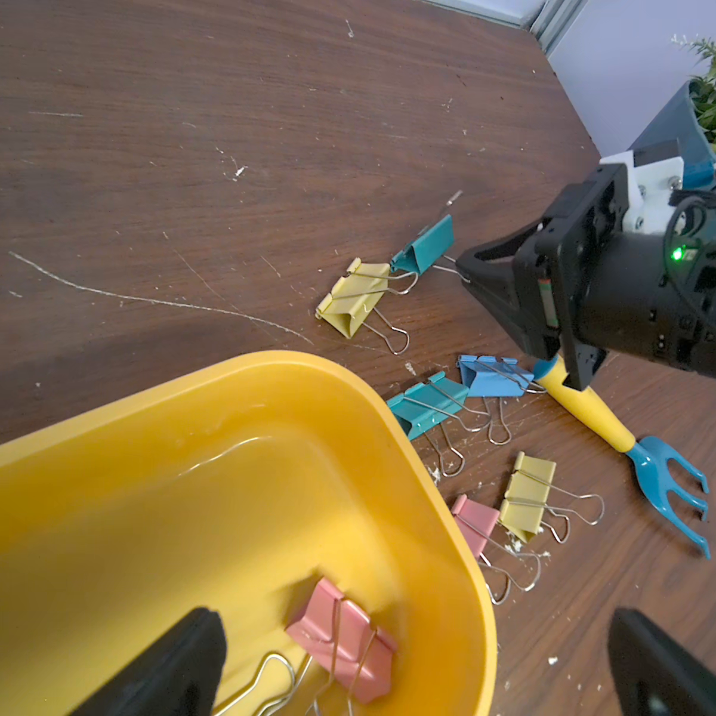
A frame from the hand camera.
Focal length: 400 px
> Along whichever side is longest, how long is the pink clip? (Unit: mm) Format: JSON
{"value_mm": 53}
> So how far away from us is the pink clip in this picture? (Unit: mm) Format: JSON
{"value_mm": 185}
